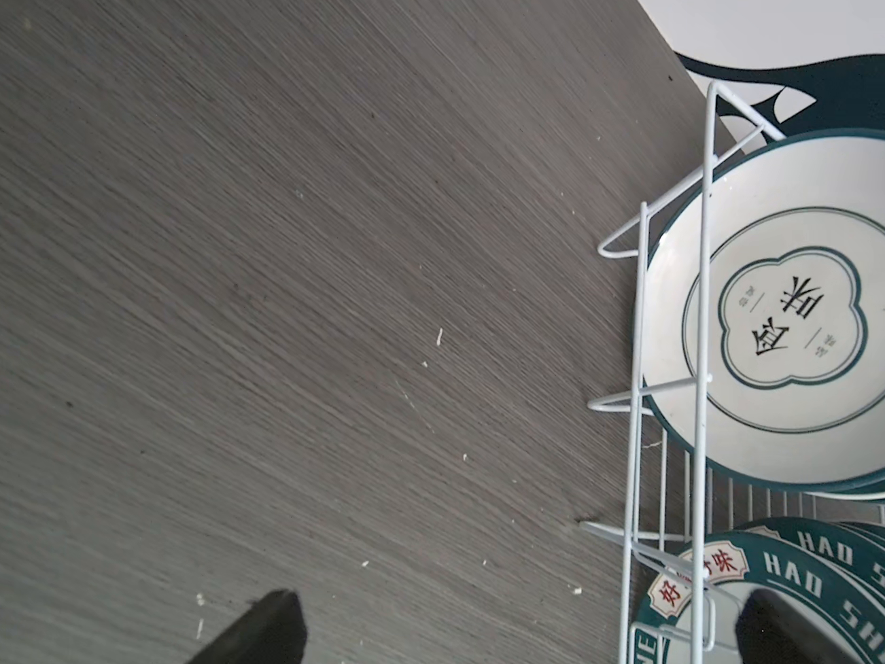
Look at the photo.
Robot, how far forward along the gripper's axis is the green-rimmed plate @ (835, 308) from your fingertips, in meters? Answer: about 0.217 meters
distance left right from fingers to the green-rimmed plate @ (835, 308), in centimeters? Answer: 21.2 centimeters to the right
